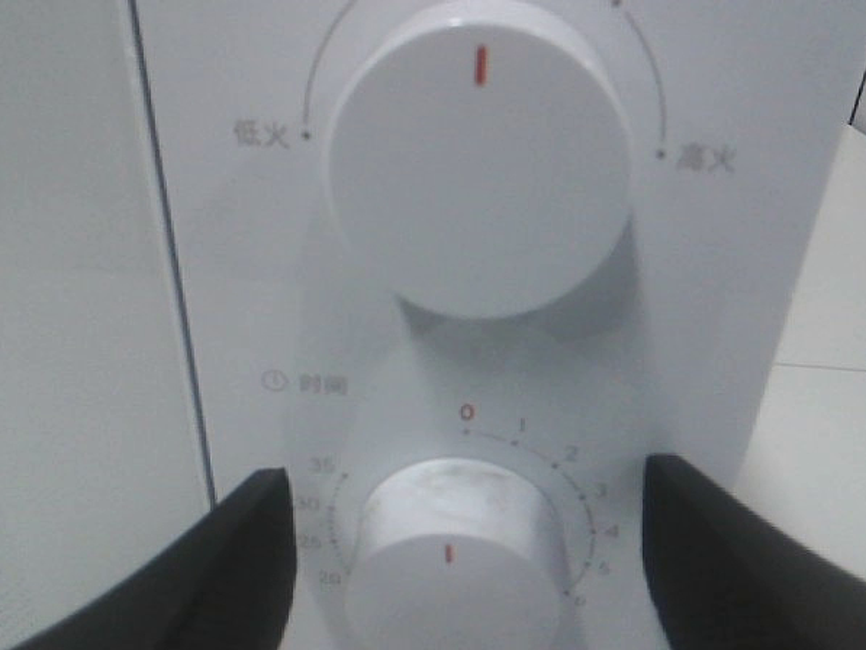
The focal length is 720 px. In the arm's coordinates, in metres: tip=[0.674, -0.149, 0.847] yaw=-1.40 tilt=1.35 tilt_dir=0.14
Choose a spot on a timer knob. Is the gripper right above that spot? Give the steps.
Timer knob: pixel (451, 557)
Going straight down, the gripper lands at: (460, 509)
Error right in the image ≈ -0.002 m
Error up in the image ≈ -0.009 m
Image right, in the arm's axes = (cos(yaw), sin(yaw)) = (cos(-1.40), sin(-1.40)) = (0.170, -0.985)
Image up, in the arm's axes = (-sin(yaw), cos(yaw)) = (0.985, 0.170)
Move = error right × image right + error up × image up = -0.002 × (0.170, -0.985) + (-0.009) × (0.985, 0.170) = (-0.009, 0.000) m
Target = tip + move = (0.674, -0.149) + (-0.009, 0.000) = (0.665, -0.149) m
Distance to move = √((-0.009)² + 0.000²) = 0.009 m
Lined up (within 0.02 m)? 0.009 < 0.02, so yes
